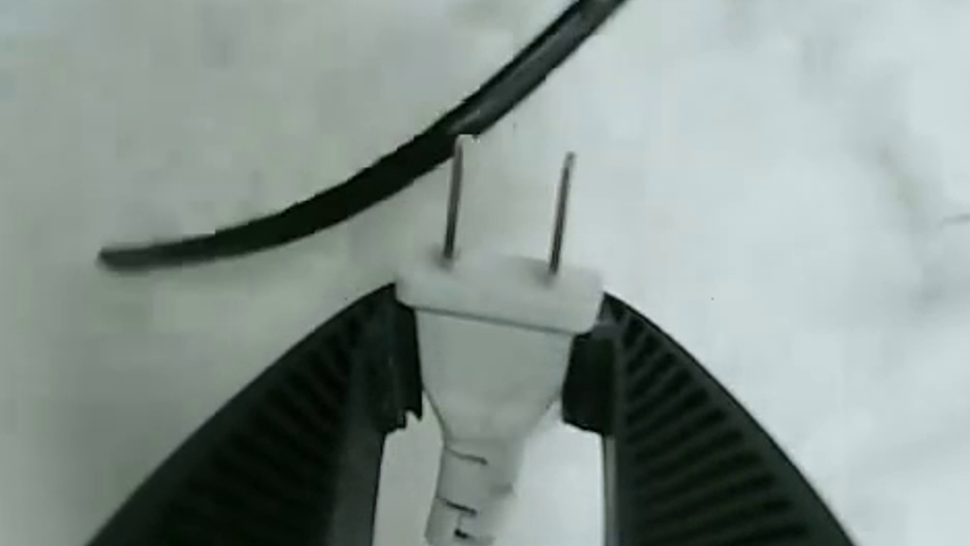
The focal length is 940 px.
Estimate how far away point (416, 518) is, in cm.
16.3
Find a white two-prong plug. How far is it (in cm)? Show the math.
Position in the image: (501, 319)
Edges: (416, 316), (563, 378)
Span in the image = sqrt((563 - 416)^2 + (378 - 316)^2) = 160 px
Real span: about 2.1 cm
Distance = focal length * real span / span in the image = 940 * 2.1 / 160 = 12.3 cm
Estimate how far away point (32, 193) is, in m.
0.162
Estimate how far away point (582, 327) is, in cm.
12.0
